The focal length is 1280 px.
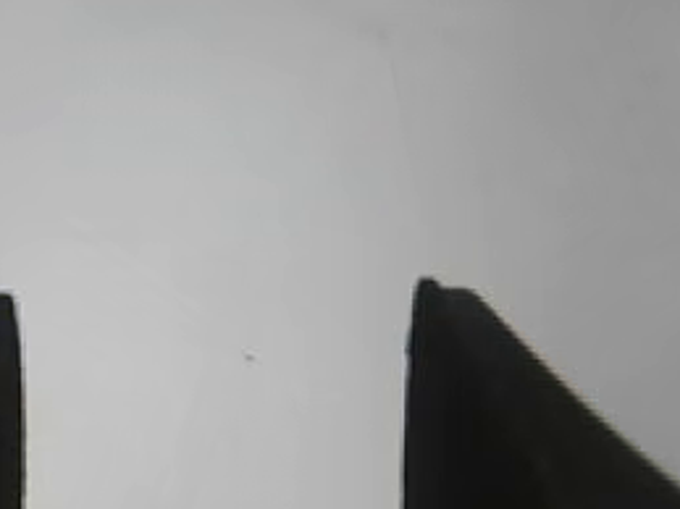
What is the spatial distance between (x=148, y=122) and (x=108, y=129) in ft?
0.04

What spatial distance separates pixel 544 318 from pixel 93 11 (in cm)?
15.2

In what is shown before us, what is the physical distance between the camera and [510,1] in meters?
0.35

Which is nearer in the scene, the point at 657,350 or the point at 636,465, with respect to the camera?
the point at 636,465

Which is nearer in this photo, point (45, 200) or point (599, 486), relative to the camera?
point (599, 486)

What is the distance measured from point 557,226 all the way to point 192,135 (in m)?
0.10

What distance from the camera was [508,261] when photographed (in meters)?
0.37

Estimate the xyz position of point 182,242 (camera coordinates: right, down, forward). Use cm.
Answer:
(-4.4, -0.3, 35.8)

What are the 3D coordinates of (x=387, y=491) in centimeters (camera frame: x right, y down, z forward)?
(1.3, 6.6, 37.6)

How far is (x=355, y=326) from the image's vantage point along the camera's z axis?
0.37 meters

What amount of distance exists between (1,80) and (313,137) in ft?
0.29

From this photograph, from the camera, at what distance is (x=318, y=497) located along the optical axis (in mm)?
374

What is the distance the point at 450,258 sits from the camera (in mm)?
365

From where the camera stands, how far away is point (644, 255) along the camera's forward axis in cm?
36.9

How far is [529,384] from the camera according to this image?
0.336ft

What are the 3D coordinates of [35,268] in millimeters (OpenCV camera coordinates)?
(-85, 4, 356)

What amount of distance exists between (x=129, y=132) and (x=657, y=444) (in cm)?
17.1

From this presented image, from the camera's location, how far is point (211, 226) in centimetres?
35.8

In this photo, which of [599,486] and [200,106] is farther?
[200,106]

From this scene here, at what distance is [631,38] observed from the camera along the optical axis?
0.36 m
